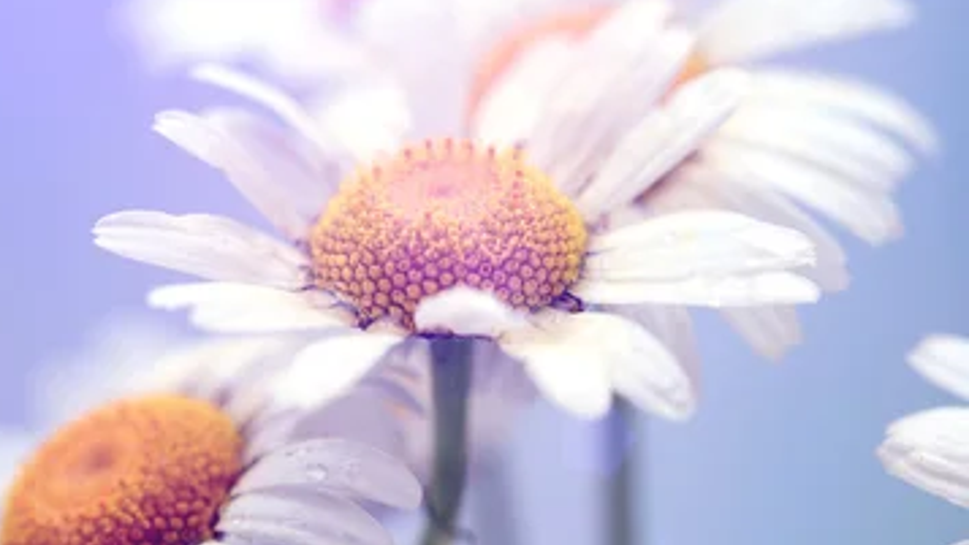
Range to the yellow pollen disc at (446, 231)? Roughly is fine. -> Approximately 165 millimeters.
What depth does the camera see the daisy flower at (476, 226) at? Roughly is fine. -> It's roughly 166 millimeters from the lens.
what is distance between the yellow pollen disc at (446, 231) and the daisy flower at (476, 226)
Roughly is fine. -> Around 2 millimeters.
